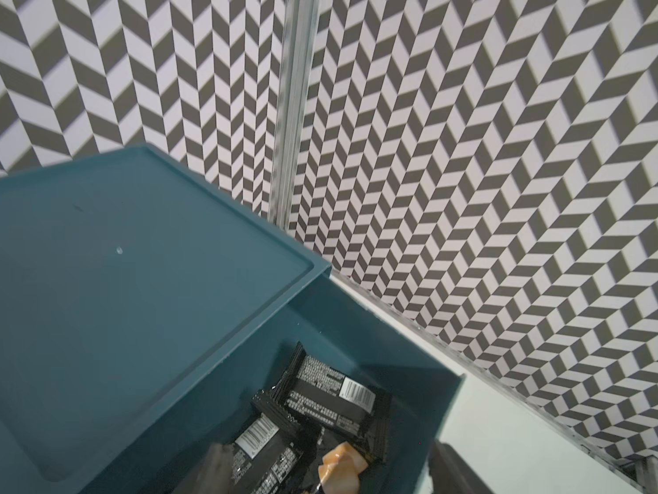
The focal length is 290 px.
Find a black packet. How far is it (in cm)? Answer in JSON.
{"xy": [312, 390], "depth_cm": 21.6}
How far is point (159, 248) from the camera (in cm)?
19.8
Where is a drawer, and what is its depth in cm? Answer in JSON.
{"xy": [89, 307], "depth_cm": 15.8}
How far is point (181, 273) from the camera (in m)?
0.188
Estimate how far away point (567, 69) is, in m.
0.309
